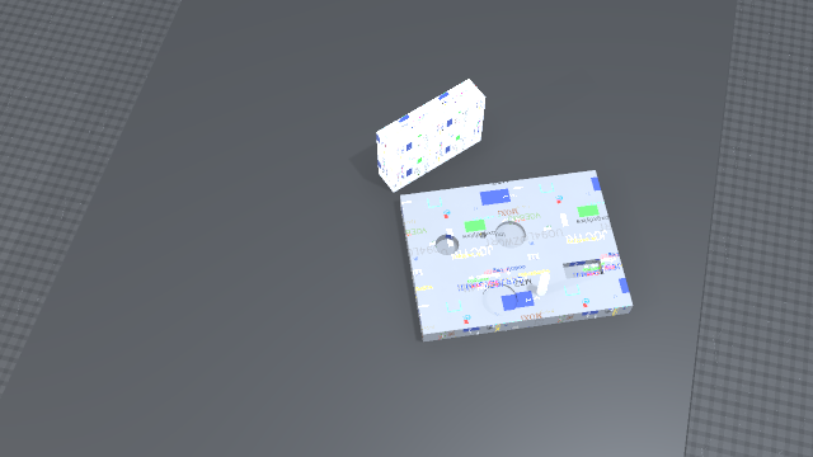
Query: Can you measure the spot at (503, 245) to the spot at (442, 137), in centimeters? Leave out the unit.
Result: 13.4
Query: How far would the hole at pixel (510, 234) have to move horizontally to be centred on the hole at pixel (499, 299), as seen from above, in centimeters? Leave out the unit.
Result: 7.7
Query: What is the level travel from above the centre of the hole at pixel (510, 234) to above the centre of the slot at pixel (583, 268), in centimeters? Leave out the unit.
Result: 8.4
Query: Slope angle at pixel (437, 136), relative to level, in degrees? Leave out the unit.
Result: 90
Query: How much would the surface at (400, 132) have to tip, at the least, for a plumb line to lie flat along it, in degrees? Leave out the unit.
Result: 90
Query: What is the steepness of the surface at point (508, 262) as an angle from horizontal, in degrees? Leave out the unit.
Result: 0
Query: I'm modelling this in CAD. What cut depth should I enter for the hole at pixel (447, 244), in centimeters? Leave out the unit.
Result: 1.2
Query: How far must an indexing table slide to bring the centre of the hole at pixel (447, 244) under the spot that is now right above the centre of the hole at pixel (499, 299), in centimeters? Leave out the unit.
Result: 8.3
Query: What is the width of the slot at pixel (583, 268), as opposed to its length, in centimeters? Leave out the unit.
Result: 1.8
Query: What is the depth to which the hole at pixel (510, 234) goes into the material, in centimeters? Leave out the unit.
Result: 0.6
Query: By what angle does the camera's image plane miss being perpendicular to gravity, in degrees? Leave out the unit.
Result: 28
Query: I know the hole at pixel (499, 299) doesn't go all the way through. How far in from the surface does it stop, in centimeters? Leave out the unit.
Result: 0.3
